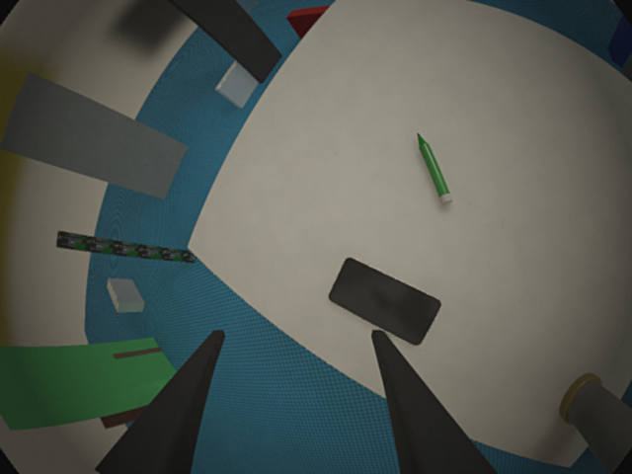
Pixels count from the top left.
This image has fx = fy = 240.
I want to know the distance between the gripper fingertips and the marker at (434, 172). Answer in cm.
28.3
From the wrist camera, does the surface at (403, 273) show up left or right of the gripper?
right
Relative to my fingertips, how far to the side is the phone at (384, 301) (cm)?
right by 10.7
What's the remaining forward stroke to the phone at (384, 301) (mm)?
151
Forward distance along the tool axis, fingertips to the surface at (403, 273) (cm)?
16.9
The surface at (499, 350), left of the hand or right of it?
right
